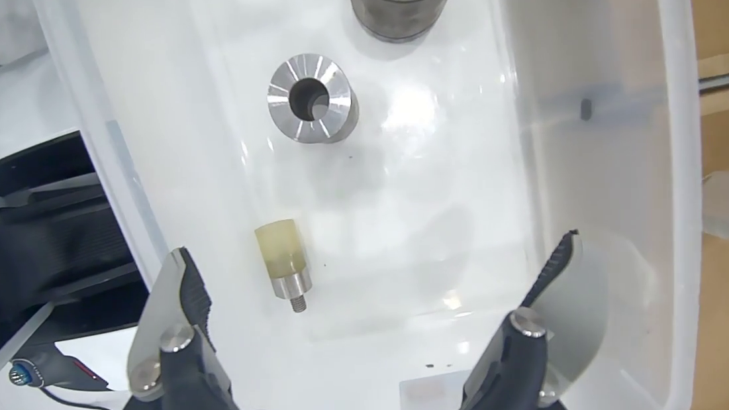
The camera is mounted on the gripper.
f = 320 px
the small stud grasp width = 2.6cm
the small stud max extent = 6.5cm
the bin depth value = 9.4cm
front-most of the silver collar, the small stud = the silver collar
